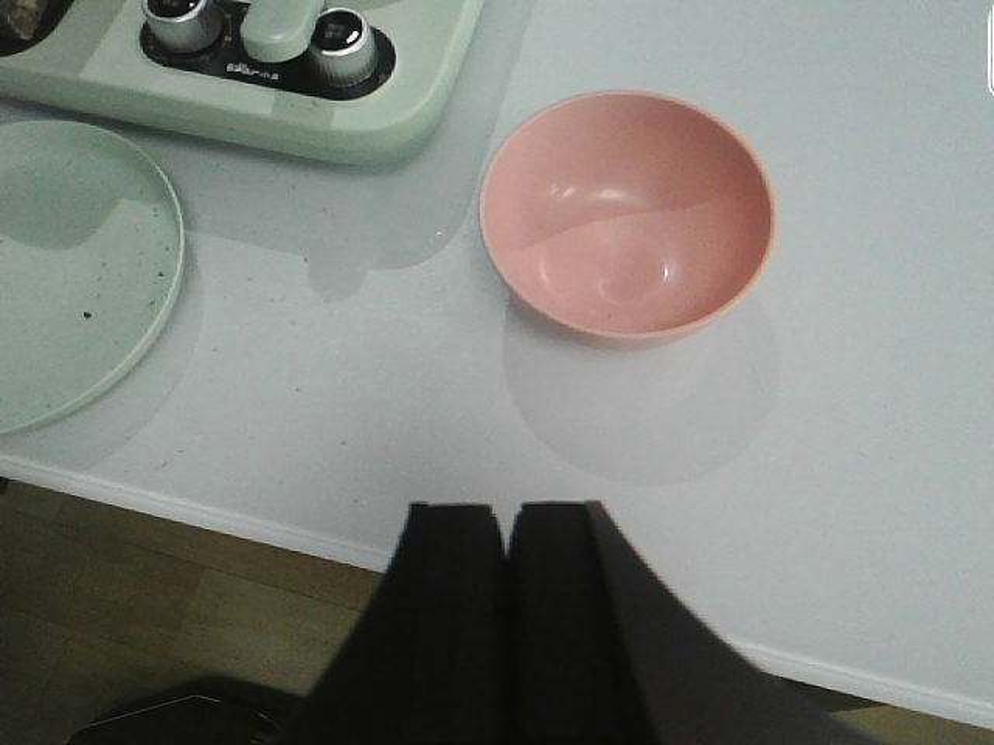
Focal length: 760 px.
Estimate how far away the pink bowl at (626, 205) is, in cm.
36.5
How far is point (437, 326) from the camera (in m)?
0.39
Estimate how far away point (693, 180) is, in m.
0.38
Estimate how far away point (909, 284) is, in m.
0.40
